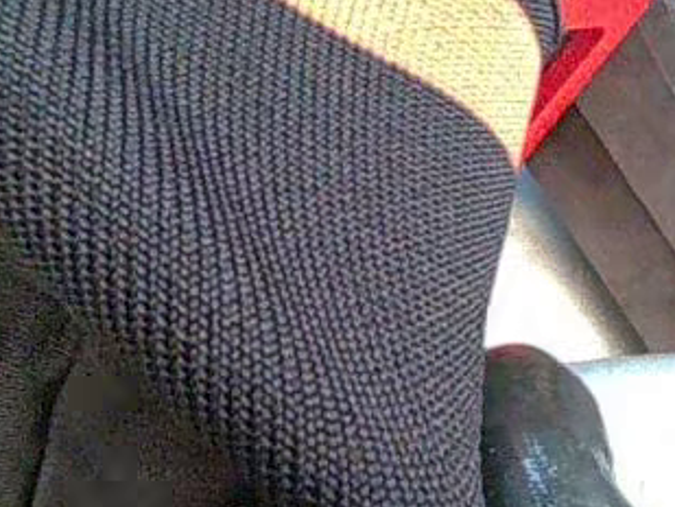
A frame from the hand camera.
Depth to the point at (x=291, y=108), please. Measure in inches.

2.8 inches.

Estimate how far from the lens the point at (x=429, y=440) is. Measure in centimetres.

6.0 centimetres.

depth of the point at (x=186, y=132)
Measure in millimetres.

65 millimetres.

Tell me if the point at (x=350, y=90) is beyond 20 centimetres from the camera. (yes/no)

No.

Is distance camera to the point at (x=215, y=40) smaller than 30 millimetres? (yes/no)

No.

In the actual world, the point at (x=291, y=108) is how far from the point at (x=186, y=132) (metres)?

0.009 metres.

